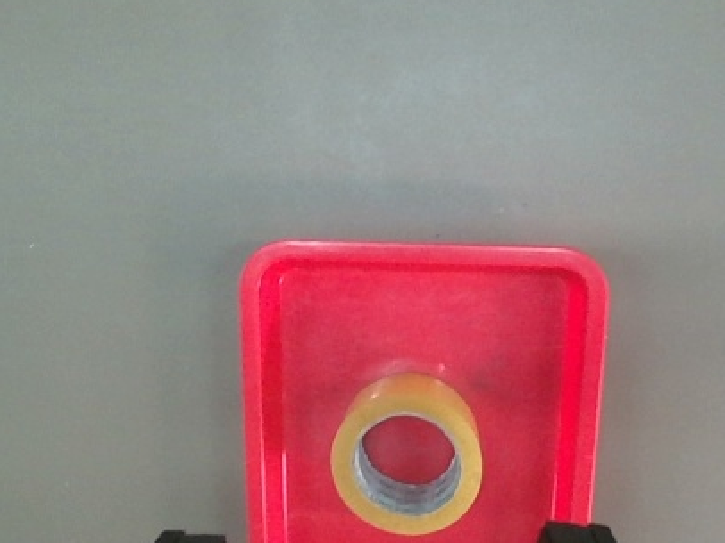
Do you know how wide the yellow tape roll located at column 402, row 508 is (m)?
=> 0.109m
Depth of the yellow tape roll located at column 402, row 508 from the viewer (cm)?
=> 52.1cm
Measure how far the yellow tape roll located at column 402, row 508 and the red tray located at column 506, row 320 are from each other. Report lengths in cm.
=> 16.2cm
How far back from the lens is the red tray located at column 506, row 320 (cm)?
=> 52.8cm
